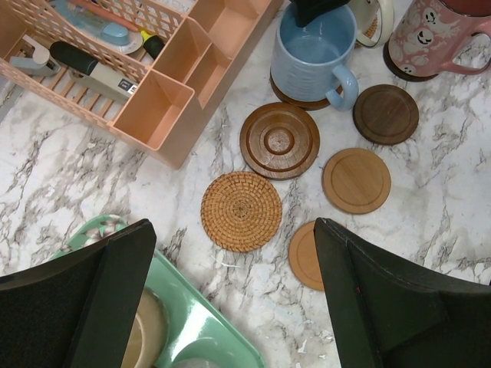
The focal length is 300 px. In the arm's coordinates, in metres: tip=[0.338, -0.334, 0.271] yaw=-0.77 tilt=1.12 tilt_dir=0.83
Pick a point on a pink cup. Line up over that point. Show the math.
Pink cup: at (435, 28)
Where the gripper would land: (252, 249)
Gap right in the picture ≈ 0.213 m
Gap up in the picture ≈ 0.237 m
Picture right, in the arm's axes = (cos(yaw), sin(yaw)) = (cos(-0.77), sin(-0.77)) = (0.718, -0.696)
Picture up, in the arm's axes = (-sin(yaw), cos(yaw)) = (0.696, 0.718)
Move = gap right × picture right + gap up × picture up = 0.213 × (0.718, -0.696) + 0.237 × (0.696, 0.718) = (0.318, 0.022) m
New position = tip + move = (0.338, -0.334) + (0.318, 0.022) = (0.656, -0.312) m
Distance to move = √(0.318² + 0.022²) = 0.319 m
Lined up to begin with (within 0.02 m)? 0.319 ≥ 0.02, so no
